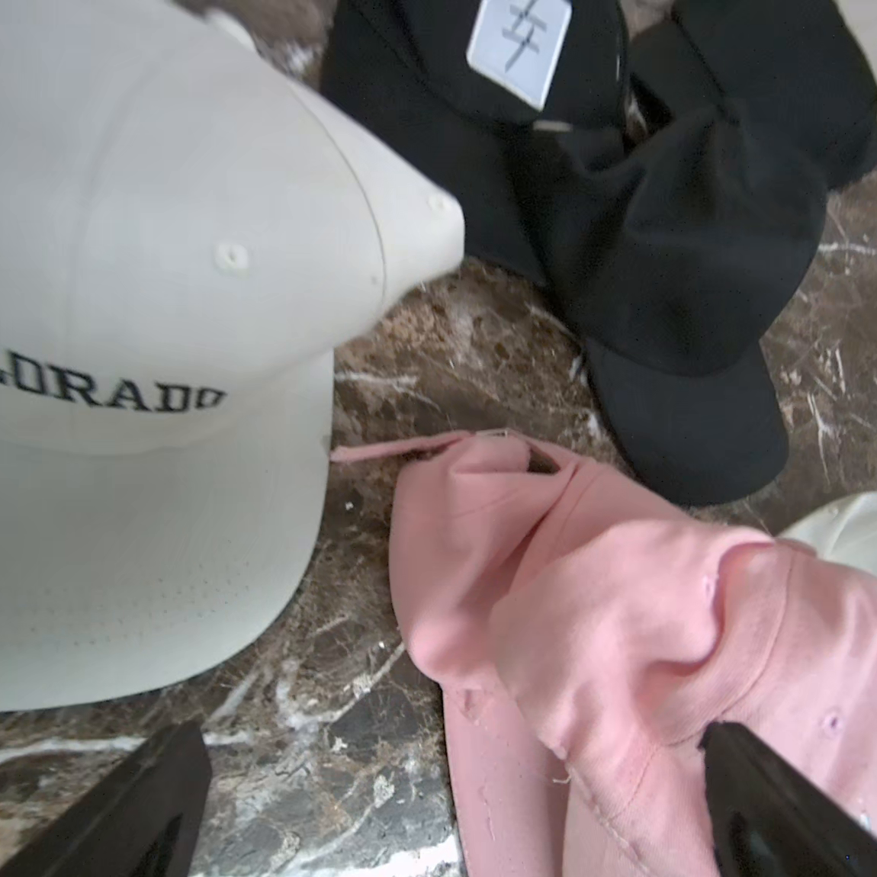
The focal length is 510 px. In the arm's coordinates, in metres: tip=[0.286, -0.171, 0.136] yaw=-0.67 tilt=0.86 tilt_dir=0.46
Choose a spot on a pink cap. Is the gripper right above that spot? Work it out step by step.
Pink cap: at (606, 624)
Going straight down, the gripper lands at: (312, 677)
Error right in the image ≈ 0.063 m
Error up in the image ≈ 0.019 m
Image right, in the arm's axes = (cos(yaw), sin(yaw)) = (cos(-0.67), sin(-0.67)) = (0.784, -0.621)
Image up, in the arm's axes = (-sin(yaw), cos(yaw)) = (0.621, 0.784)
Move = error right · image right + error up · image up = 0.063 · (0.784, -0.621) + 0.019 · (0.621, 0.784) = (0.061, -0.024) m
Target = tip + move = (0.286, -0.171) + (0.061, -0.024) = (0.347, -0.195) m
Length of the move = √(0.061² + (-0.024)²) = 0.066 m
Lined up (within 0.02 m)? 0.066 ≥ 0.02, so no
